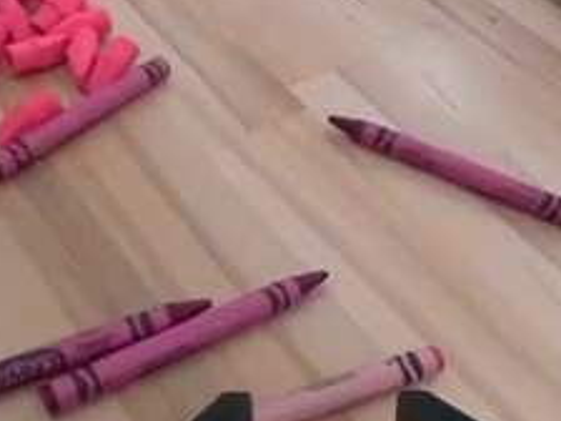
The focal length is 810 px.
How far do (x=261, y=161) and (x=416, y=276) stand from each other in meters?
0.068

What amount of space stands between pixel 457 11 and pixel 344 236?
144mm

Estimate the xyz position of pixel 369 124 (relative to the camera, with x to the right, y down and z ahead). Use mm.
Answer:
(31, -30, 290)

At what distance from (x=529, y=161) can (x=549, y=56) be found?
6.8 cm

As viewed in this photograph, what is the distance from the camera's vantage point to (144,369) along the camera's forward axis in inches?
8.51

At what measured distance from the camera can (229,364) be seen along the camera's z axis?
0.225 meters

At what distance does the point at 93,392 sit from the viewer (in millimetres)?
210

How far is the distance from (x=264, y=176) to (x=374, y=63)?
0.079 m

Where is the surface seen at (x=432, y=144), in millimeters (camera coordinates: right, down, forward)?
(54, -23, 297)

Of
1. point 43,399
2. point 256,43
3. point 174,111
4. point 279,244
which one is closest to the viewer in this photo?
point 43,399

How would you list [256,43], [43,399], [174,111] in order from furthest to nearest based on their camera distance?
1. [256,43]
2. [174,111]
3. [43,399]

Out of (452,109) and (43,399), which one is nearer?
(43,399)

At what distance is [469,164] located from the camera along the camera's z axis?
0.924 ft

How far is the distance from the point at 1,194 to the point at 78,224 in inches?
1.12

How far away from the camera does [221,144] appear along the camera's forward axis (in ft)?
0.937

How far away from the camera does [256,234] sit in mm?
259

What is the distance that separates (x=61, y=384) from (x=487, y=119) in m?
0.187

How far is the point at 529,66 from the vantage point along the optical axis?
0.336m

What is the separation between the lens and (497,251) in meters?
0.265

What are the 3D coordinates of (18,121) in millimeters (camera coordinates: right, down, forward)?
(-88, -29, 272)

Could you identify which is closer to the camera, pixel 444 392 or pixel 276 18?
pixel 444 392

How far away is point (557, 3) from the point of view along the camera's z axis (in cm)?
37.0

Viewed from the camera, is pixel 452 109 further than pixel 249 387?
Yes
